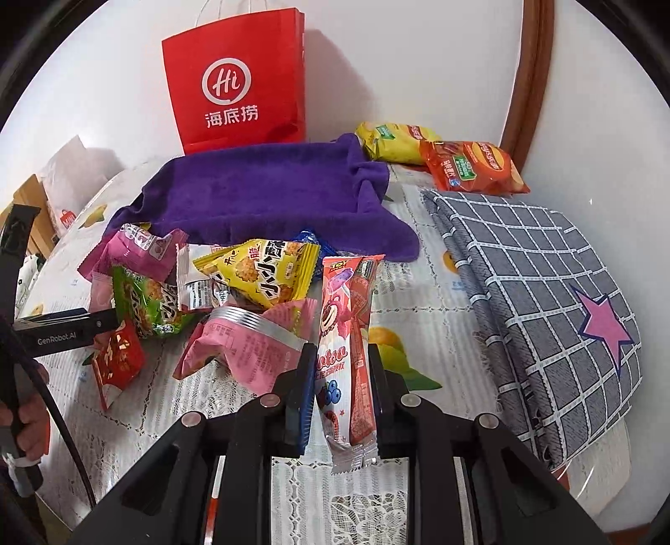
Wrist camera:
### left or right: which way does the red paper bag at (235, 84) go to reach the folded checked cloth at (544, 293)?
right

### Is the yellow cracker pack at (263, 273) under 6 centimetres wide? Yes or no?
yes

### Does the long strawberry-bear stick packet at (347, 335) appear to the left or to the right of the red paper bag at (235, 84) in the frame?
right

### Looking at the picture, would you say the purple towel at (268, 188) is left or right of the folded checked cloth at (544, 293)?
left

